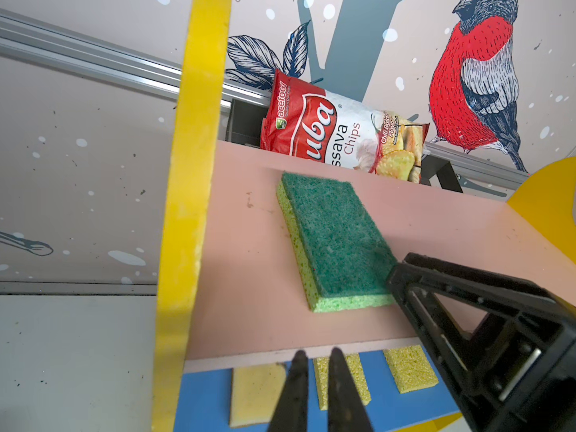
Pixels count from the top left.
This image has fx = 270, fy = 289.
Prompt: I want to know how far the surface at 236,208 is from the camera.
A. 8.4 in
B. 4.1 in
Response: A.

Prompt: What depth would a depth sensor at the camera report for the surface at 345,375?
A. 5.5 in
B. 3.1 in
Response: B.

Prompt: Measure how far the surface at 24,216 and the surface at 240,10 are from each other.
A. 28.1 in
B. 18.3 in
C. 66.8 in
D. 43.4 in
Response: B.

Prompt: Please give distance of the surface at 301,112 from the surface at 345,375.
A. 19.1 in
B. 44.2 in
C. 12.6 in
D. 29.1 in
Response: C.

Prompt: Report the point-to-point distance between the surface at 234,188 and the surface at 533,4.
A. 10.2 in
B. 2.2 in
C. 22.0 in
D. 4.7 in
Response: C.

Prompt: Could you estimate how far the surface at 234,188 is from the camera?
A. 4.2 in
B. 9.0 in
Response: B.

